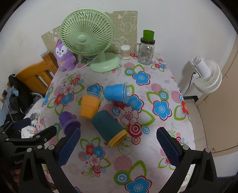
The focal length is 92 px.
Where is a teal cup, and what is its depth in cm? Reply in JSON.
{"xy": [107, 127], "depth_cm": 25.0}
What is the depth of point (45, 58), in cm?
42.7
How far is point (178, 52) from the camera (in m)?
0.496
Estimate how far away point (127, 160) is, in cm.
24.4
